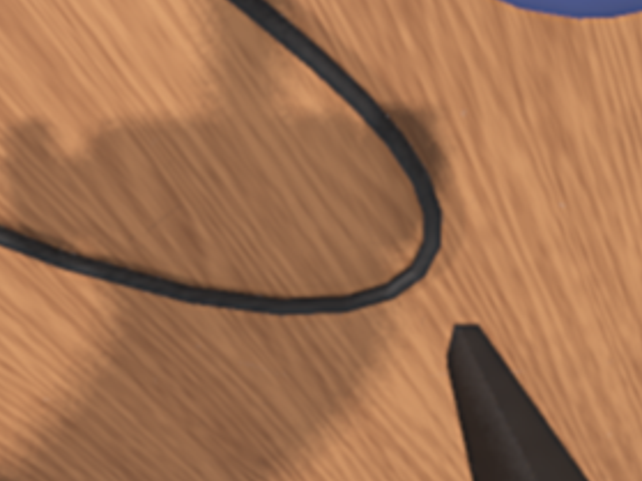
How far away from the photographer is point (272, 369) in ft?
0.837

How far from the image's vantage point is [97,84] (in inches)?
6.88

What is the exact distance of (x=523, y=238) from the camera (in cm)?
22.8

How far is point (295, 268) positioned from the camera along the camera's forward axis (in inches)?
8.85

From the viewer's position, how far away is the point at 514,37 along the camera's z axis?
0.182m
